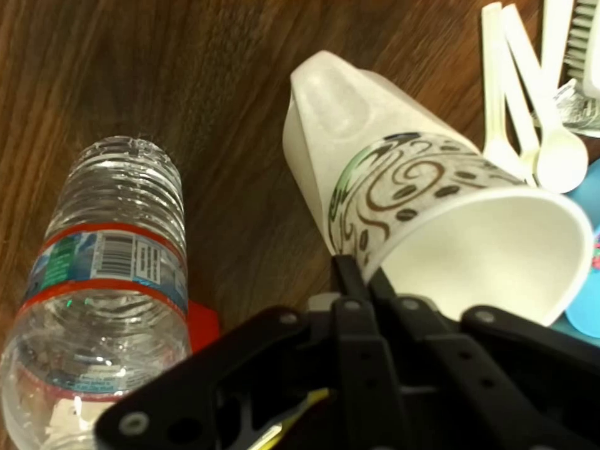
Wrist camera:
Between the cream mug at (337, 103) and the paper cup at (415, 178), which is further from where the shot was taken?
The cream mug, by depth.
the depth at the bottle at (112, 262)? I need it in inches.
Approximately 6.5 inches.
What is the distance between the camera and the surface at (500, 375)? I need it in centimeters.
Close to 9.3 centimeters.
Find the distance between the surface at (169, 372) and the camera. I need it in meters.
About 0.098 meters.
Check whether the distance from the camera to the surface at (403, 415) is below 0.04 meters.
No.
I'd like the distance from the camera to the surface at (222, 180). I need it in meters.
Somewhere near 0.297 meters.
